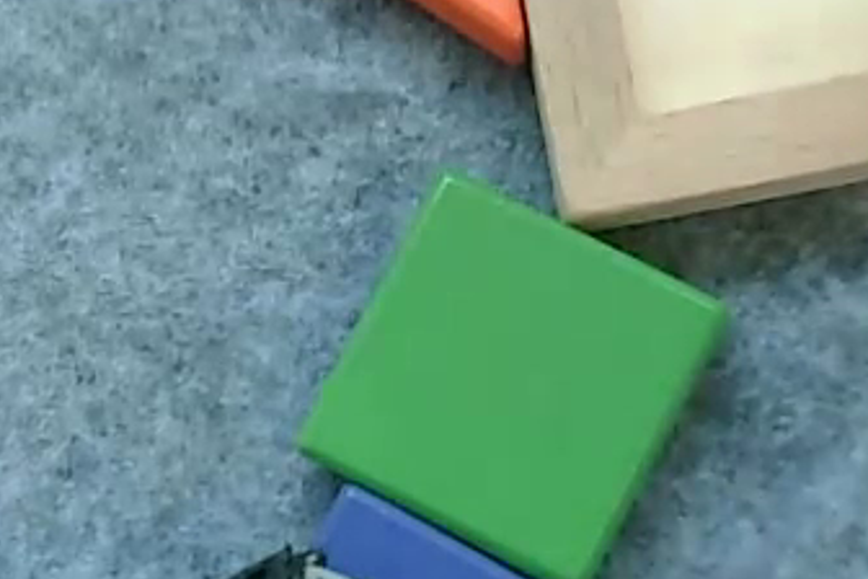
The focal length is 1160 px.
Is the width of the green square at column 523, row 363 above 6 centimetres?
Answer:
Nope
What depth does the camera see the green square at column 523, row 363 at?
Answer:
About 12.5 centimetres
